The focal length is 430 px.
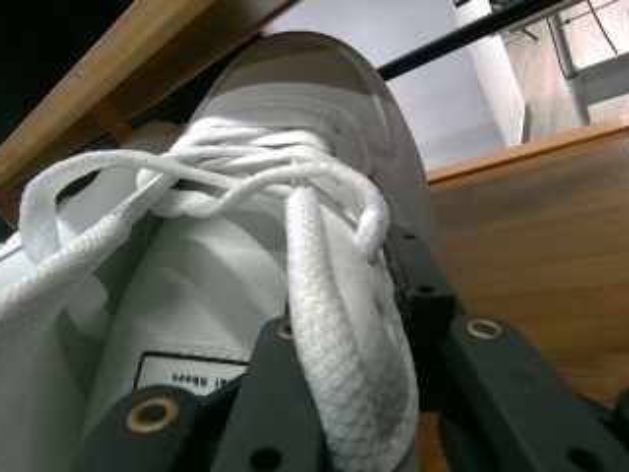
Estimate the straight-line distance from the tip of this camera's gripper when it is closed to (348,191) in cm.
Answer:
2.3

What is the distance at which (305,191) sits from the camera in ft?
0.351

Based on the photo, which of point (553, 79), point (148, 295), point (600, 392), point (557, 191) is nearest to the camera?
point (148, 295)

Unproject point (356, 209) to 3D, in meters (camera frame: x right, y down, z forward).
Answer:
(0.012, -0.008, 0.121)

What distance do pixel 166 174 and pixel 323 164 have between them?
0.169ft

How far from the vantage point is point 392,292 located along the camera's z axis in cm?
9.0

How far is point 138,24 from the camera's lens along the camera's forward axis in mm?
137

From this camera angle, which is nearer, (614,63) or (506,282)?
(506,282)

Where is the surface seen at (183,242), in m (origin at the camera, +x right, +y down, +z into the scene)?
(-0.040, 0.002, 0.132)

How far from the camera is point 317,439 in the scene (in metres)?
0.055

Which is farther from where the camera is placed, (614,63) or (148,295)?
(614,63)

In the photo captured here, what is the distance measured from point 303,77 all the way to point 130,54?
0.071 metres

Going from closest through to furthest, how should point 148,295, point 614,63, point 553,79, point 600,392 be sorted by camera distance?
1. point 148,295
2. point 600,392
3. point 614,63
4. point 553,79

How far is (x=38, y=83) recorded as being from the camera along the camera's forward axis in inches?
46.85

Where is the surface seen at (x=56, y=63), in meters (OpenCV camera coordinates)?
(-0.716, -0.478, 1.200)

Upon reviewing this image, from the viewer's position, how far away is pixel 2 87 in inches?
45.59

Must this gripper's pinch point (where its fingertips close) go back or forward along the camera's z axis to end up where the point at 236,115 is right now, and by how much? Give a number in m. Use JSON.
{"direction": "forward", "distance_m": 0.058}

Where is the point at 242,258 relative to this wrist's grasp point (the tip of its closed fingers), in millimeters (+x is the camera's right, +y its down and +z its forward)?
(-34, 1, 20)

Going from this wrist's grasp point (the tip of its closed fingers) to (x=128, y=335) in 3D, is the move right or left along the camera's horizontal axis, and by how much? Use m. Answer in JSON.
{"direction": "left", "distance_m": 0.062}

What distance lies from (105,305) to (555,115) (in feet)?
8.059

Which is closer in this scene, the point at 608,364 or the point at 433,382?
the point at 433,382

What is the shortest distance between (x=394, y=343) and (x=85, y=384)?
0.295 feet

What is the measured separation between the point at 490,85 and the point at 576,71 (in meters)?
0.323

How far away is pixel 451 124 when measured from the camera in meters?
1.727

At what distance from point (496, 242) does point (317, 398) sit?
0.220 meters

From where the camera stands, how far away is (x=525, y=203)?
0.269m

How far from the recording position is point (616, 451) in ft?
0.161
